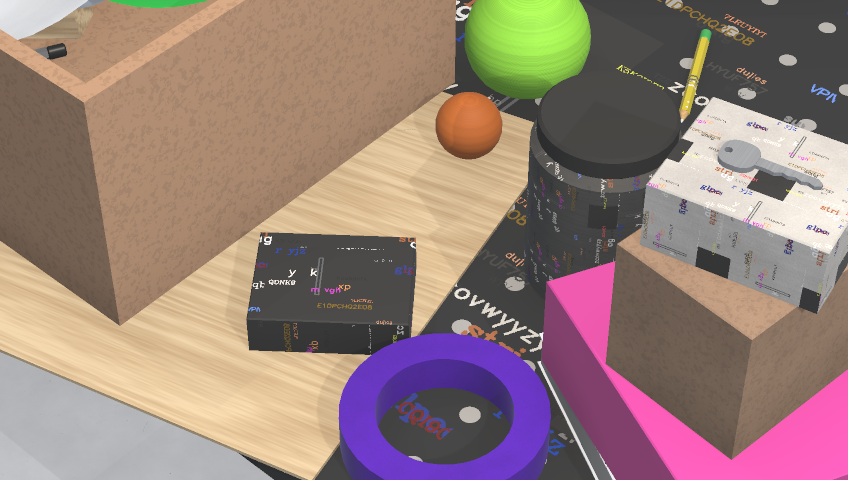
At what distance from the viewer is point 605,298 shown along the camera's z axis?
1021mm

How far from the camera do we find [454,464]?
3.345 feet

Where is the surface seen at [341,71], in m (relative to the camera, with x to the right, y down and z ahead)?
(-0.051, -0.103, 1.178)

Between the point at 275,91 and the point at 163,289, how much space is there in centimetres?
13.5

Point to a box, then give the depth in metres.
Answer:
(753, 207), 0.884 metres

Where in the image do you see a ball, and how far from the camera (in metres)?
(468,125), 1.201 metres

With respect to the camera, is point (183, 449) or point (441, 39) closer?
point (441, 39)

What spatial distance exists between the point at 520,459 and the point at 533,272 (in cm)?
14.9

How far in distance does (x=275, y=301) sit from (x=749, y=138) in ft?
1.029

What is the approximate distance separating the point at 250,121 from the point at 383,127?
0.138 m

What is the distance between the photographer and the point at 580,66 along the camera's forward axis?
1252mm

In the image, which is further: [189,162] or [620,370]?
[189,162]

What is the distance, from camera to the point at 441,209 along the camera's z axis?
119.8 cm

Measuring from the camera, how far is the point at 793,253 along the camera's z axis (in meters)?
0.875

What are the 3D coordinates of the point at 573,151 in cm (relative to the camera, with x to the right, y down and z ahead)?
(8.2, -4.8, 105.2)

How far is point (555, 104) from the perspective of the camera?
1080mm

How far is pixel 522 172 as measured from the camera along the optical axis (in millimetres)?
1222

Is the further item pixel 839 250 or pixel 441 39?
pixel 441 39

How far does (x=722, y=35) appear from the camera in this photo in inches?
52.28
